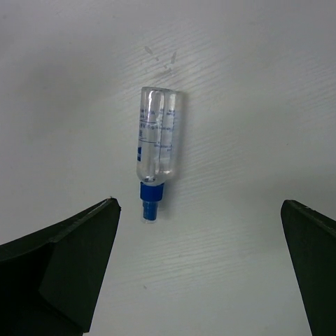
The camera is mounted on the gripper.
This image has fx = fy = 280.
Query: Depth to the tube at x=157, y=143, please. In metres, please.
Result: about 0.249 metres
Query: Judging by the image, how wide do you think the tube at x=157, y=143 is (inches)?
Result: about 1.6 inches
